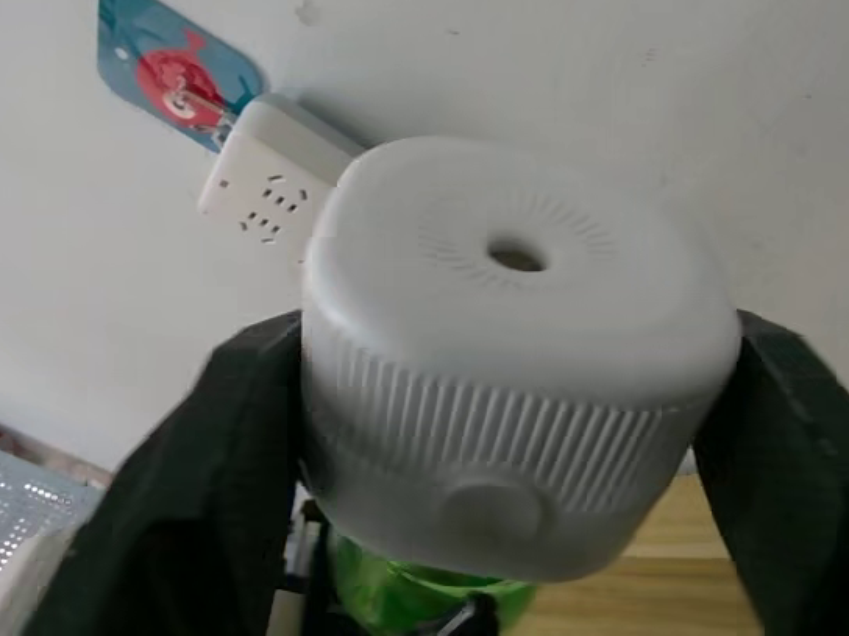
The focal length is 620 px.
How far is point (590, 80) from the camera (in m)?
0.24
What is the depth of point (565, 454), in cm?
7.1
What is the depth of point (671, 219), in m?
0.09
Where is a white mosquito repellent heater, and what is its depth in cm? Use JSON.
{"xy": [522, 335], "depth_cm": 7.0}
